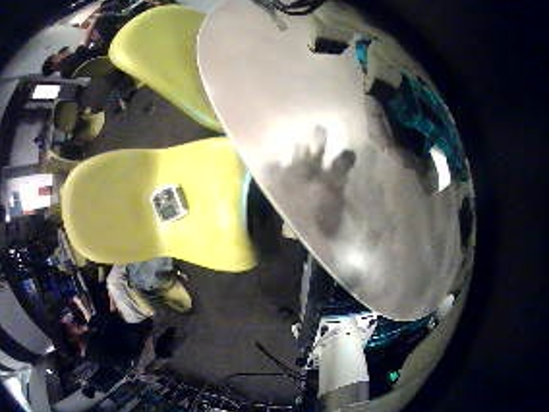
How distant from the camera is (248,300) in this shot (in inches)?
40.71

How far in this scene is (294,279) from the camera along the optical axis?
100.2 cm

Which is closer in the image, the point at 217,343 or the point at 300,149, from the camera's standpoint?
the point at 300,149

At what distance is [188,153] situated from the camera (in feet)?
1.552

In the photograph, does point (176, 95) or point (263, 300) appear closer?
point (176, 95)

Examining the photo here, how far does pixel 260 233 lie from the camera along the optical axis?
984 mm

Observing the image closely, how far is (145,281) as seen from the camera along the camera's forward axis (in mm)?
646

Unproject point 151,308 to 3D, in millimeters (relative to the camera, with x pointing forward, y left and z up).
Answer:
(601, 803, -736)

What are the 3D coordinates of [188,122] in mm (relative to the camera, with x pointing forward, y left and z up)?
(964, 635, 717)

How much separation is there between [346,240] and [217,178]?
0.448 metres

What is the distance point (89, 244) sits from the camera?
199 millimetres

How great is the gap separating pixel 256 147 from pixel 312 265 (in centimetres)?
61.3

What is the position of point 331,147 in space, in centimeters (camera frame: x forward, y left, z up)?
(15.5, -6.3, 6.1)

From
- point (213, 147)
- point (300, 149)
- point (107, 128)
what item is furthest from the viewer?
point (107, 128)

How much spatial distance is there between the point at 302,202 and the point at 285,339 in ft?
4.807

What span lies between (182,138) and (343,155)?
125.0 cm

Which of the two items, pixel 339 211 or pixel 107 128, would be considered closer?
pixel 339 211

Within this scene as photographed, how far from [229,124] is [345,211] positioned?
0.161 m

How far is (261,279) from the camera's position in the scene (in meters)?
1.019

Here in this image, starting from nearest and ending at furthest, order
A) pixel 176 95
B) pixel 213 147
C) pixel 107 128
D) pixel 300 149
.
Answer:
1. pixel 300 149
2. pixel 176 95
3. pixel 213 147
4. pixel 107 128

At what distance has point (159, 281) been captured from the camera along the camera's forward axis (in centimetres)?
71.4

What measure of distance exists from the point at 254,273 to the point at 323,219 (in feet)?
3.297

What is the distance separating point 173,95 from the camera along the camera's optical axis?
0.820 feet
